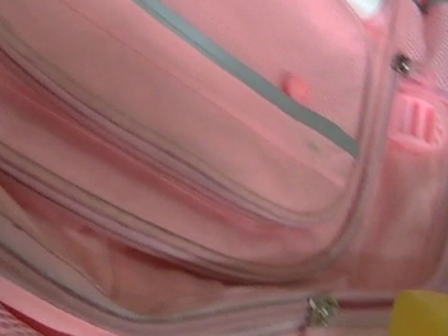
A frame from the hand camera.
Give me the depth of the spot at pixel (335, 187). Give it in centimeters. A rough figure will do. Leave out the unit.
25
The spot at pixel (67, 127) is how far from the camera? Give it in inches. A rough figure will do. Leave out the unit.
6
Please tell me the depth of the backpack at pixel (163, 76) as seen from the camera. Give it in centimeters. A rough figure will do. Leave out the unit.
19
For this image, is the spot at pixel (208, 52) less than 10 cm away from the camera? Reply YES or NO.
NO
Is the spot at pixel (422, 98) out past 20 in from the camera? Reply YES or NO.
NO
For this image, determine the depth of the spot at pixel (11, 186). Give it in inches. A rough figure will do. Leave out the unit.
6
